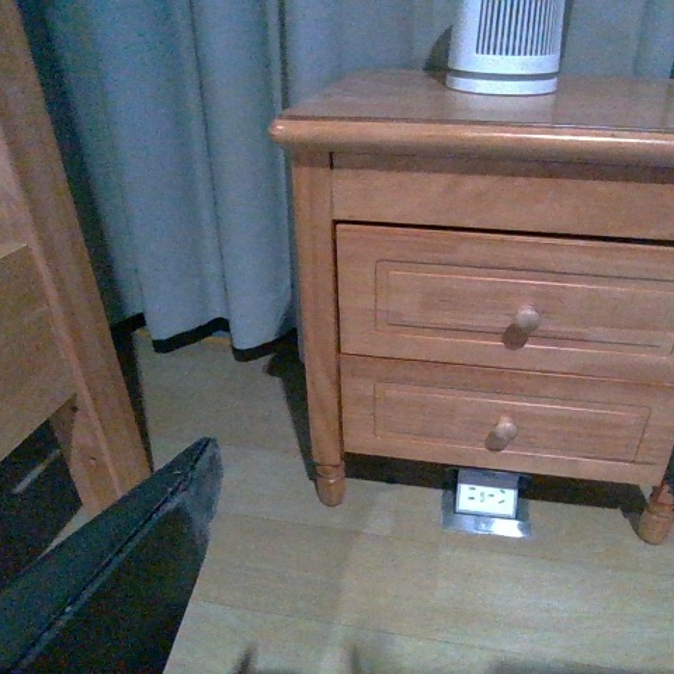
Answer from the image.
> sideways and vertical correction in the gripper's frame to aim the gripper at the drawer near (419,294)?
right: 18 mm and down: 154 mm
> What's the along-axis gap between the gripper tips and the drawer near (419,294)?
405 mm
